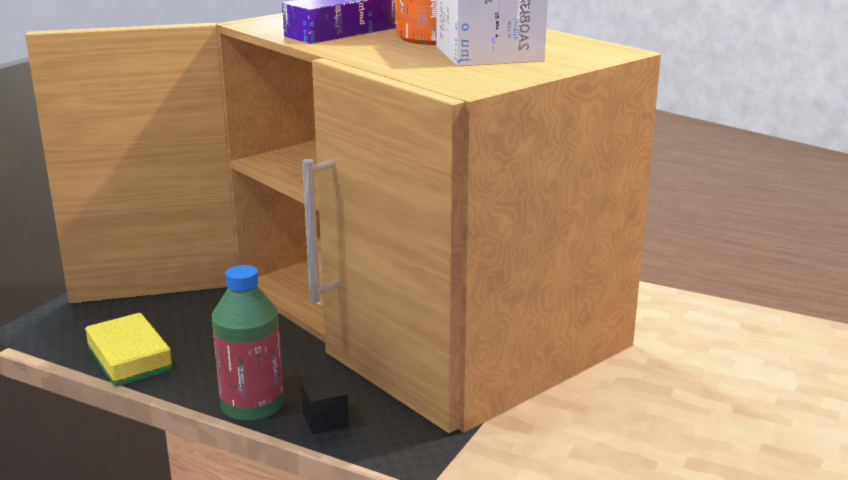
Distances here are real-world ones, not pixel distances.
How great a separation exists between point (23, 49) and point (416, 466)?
3.492 meters

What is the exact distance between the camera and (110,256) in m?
1.199

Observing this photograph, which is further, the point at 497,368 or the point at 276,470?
the point at 276,470

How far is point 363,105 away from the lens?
0.925 m

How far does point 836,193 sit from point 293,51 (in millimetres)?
2940

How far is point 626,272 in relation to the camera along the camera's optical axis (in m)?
1.067

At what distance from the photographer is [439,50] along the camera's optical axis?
1.006 meters

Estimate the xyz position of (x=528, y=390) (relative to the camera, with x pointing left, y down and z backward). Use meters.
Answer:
(-0.106, 0.153, -1.016)

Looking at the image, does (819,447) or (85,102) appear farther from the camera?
(85,102)

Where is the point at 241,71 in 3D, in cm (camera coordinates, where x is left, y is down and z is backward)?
(21.1, -19.5, -115.5)

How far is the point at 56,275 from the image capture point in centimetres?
153.2

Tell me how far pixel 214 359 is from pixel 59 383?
165 mm

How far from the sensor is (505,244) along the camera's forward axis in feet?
3.022

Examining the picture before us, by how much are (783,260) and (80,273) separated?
7.647ft

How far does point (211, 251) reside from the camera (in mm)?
1227

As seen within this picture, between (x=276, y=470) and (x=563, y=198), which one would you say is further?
(x=276, y=470)

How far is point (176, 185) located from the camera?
3.883 feet
